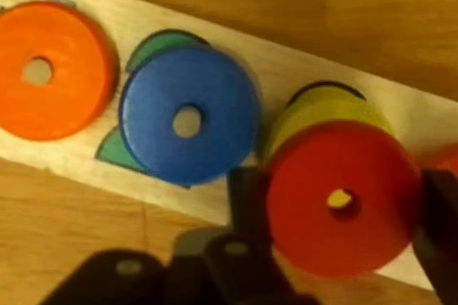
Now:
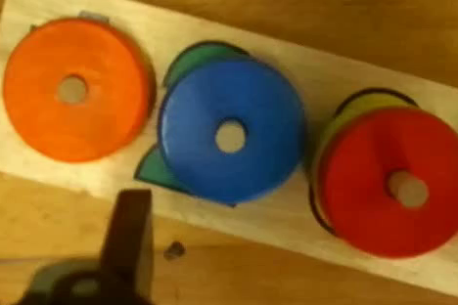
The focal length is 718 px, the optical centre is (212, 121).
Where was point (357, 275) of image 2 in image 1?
hidden
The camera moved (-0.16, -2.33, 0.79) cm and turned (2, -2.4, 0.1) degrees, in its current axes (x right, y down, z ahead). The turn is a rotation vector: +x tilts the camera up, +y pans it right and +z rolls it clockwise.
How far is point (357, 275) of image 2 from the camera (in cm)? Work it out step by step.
Same point in image 1: hidden, so can't triangulate
Depth by eye ~ 20.3 cm
